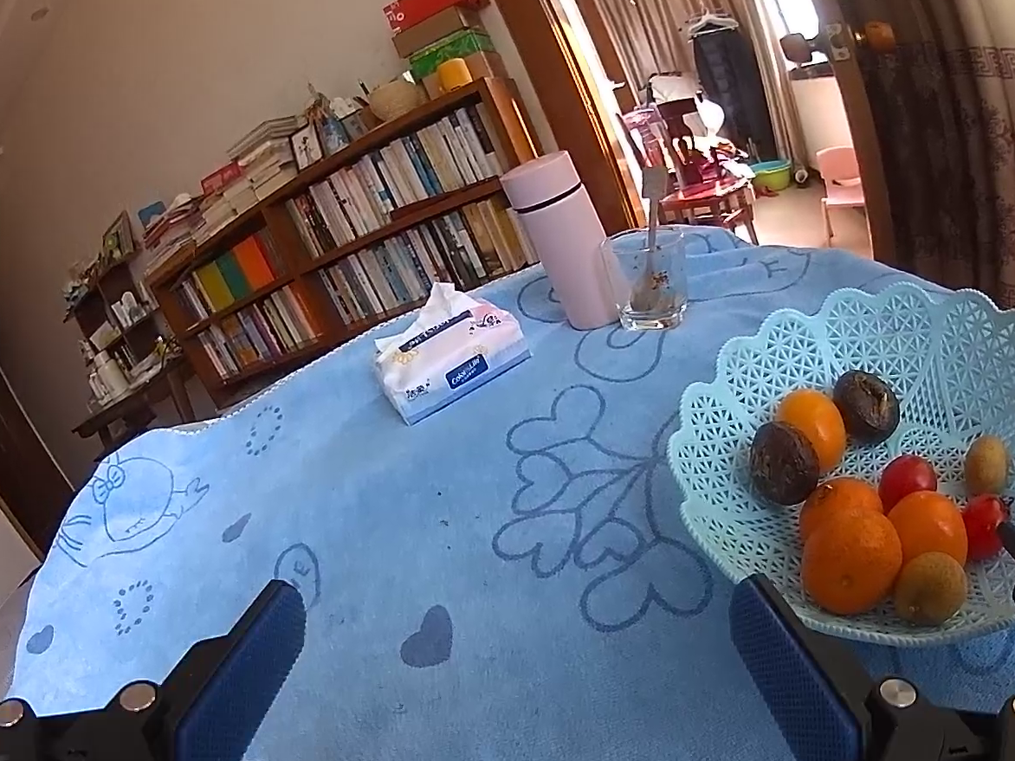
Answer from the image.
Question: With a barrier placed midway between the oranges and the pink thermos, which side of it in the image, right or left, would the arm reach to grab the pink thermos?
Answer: Left.

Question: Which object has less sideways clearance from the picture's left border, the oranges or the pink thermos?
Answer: The pink thermos.

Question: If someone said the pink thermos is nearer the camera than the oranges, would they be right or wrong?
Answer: Wrong.

